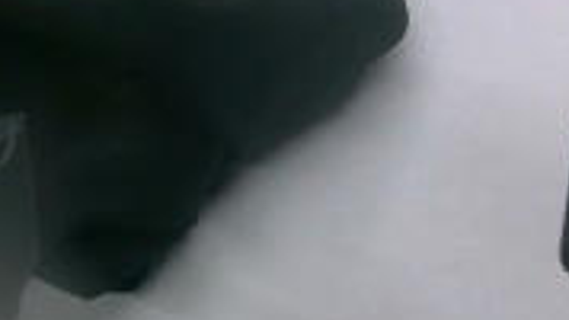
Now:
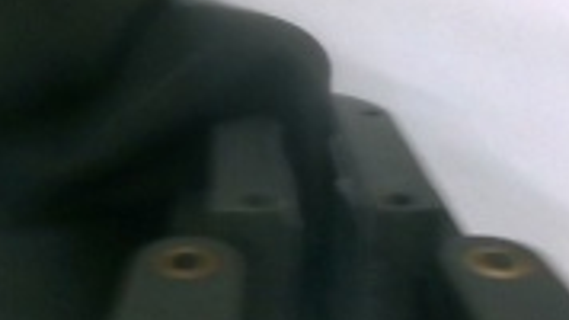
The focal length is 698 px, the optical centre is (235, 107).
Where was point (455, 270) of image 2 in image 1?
on the gripper
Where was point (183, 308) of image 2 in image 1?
on the gripper
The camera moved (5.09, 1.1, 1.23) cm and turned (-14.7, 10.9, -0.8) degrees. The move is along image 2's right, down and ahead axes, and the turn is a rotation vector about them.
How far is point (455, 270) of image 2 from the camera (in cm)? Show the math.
Same point in image 1: it moves with the camera, so can't triangulate
Depth ≈ 6.8 cm
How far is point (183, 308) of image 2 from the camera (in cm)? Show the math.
Same point in image 1: it moves with the camera, so can't triangulate
Depth ≈ 6.4 cm
